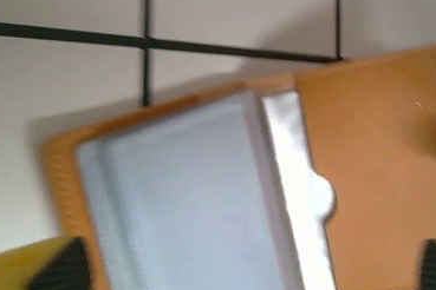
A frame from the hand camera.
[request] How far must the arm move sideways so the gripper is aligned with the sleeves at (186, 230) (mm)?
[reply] Left: 23 mm.
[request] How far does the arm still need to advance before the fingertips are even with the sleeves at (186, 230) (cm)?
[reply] Roughly 5.2 cm.
